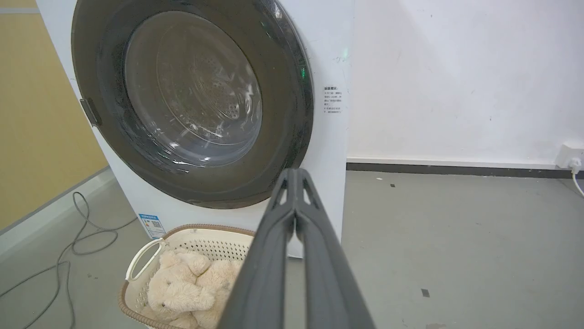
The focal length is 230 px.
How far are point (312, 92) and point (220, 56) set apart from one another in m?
0.202

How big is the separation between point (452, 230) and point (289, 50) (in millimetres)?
742

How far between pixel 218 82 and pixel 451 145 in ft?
2.976

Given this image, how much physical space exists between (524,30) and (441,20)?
0.873 feet

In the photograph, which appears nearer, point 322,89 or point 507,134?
point 322,89

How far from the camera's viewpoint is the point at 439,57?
0.745 metres

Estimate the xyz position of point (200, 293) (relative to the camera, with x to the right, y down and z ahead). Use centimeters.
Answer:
(-18.7, 26.4, 44.5)

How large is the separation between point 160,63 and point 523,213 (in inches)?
45.76

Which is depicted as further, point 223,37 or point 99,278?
point 99,278

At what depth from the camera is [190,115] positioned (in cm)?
51.2

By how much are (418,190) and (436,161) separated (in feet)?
0.519

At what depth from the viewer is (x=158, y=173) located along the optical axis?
51.1 cm

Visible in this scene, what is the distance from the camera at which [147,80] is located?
47.0 centimetres

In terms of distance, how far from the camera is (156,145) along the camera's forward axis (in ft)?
1.678

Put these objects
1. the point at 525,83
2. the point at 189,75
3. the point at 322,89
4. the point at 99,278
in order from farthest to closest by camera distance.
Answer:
the point at 525,83, the point at 99,278, the point at 189,75, the point at 322,89

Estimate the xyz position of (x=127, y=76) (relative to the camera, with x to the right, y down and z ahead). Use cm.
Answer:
(-34.1, -18.0, 44.6)

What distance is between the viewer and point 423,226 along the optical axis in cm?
72.2

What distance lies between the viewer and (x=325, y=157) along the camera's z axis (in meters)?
0.442

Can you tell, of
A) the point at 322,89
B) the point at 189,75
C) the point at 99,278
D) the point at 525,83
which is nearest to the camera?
the point at 322,89

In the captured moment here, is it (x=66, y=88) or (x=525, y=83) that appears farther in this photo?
(x=66, y=88)

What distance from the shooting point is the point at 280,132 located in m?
0.408

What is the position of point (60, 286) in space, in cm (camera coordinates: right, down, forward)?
(-68.5, 36.3, 61.1)

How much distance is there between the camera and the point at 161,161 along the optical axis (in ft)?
1.669
